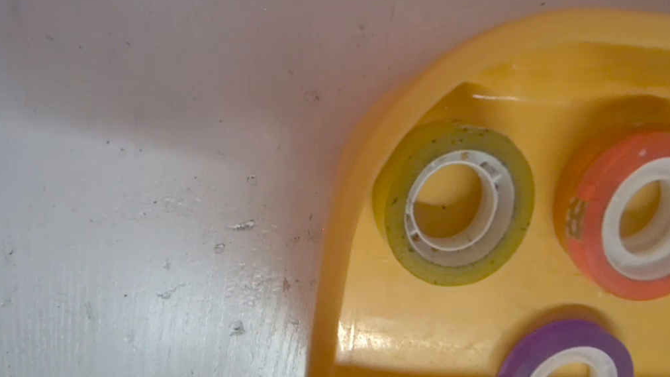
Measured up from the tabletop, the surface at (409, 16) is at 0.0 cm.
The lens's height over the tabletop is 15.0 cm.
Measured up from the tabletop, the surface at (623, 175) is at 1.6 cm.
